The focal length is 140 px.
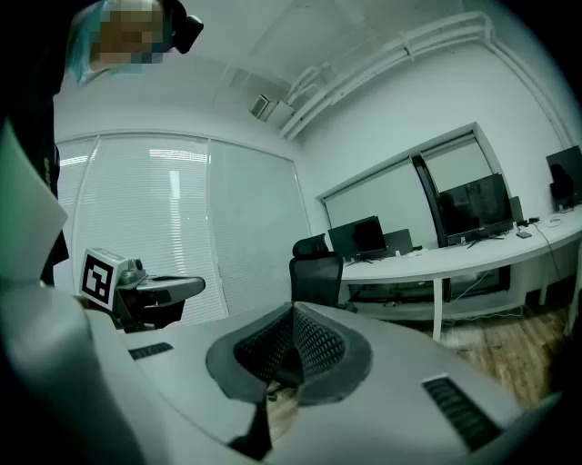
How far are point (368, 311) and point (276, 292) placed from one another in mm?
1337

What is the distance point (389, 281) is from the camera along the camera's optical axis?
854mm

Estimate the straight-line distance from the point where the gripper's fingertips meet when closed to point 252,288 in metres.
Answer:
1.242

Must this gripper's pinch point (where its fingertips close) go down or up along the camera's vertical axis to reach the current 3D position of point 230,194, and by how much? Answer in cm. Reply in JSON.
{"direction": "up", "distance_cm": 42.3}

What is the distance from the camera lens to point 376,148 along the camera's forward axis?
4.593 feet

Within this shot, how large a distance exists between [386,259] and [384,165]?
1.152m

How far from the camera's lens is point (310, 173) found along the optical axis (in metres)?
2.210

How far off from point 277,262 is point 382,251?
111.6 centimetres

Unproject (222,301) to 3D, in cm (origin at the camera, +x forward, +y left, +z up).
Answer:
(98.6, 57.9, -57.6)

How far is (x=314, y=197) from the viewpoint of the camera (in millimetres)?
2160

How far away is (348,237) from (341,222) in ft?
1.729

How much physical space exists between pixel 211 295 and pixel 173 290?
1032mm

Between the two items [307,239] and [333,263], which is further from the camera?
[307,239]

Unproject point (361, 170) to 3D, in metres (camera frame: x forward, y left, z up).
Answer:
(1.589, -0.885, 0.798)

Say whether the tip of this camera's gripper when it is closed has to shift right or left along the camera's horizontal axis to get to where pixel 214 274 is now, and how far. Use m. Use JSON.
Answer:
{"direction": "left", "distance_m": 0.640}

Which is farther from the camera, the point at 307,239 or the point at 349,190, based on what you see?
the point at 349,190

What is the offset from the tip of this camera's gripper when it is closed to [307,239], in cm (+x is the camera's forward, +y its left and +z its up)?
(112.5, -14.0, -1.5)

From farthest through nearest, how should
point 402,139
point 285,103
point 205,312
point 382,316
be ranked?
point 285,103 → point 382,316 → point 402,139 → point 205,312

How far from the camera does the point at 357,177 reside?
1704mm

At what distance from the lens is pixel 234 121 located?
150.8cm

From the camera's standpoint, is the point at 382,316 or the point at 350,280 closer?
the point at 350,280

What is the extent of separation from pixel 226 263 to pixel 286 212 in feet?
3.114

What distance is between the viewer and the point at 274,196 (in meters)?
1.649

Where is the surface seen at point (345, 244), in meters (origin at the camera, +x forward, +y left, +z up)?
(1.610, -0.633, -0.157)

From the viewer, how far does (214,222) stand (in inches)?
44.01

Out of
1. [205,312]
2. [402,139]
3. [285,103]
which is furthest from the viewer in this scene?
[285,103]

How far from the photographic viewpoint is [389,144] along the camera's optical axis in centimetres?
127.8
